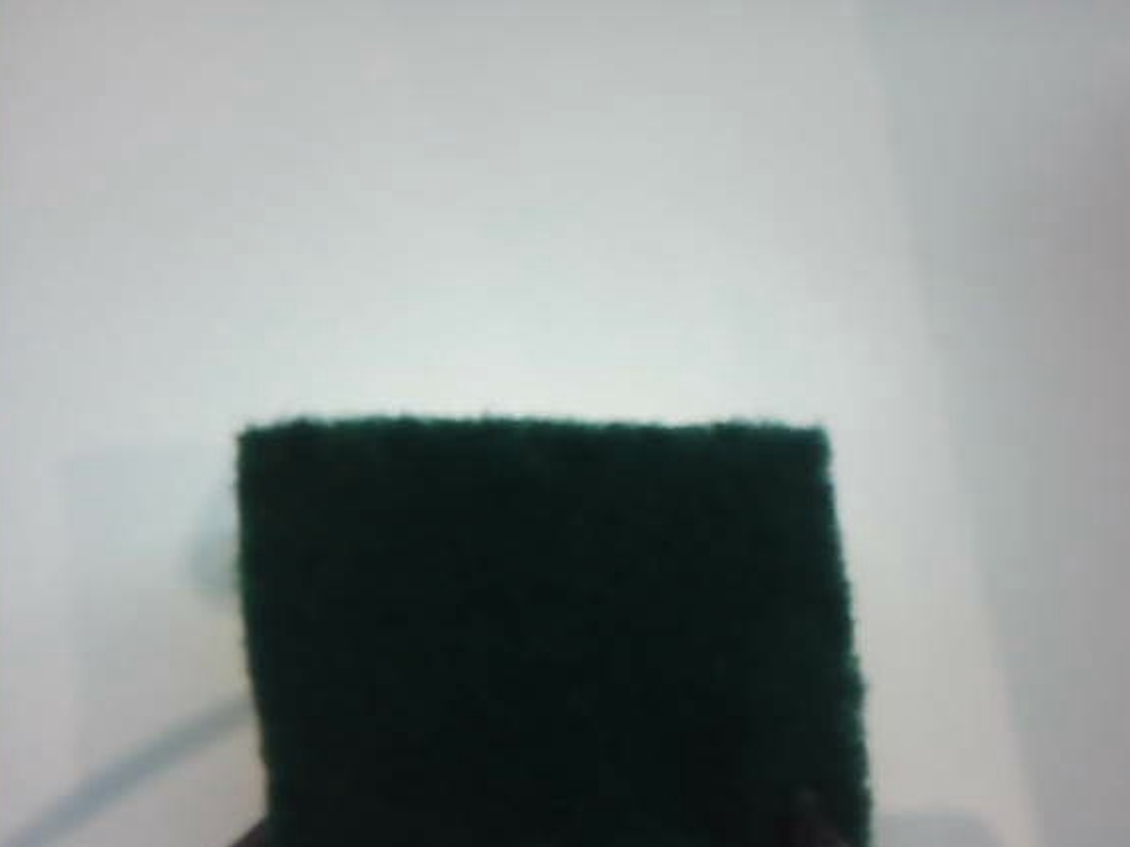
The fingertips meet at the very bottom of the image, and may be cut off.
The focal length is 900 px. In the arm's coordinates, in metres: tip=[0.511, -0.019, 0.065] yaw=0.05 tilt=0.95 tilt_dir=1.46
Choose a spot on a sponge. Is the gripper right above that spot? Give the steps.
Sponge: at (556, 667)
Where the gripper would land: (543, 841)
Gap right in the picture ≈ 0.000 m
Gap up in the picture ≈ 0.017 m
Picture right, in the arm's axes = (cos(yaw), sin(yaw)) = (cos(0.05), sin(0.05)) = (0.999, 0.050)
Picture up, in the arm's axes = (-sin(yaw), cos(yaw)) = (-0.050, 0.999)
Move = gap right × picture right + gap up × picture up = 0.000 × (0.999, 0.050) + 0.017 × (-0.050, 0.999) = (-0.001, 0.017) m
New position = tip + move = (0.511, -0.019) + (-0.001, 0.017) = (0.510, -0.002) m
Length of the move = √((-0.001)² + 0.017²) = 0.017 m
Lined up (within 0.02 m)? 0.017 < 0.02, so yes
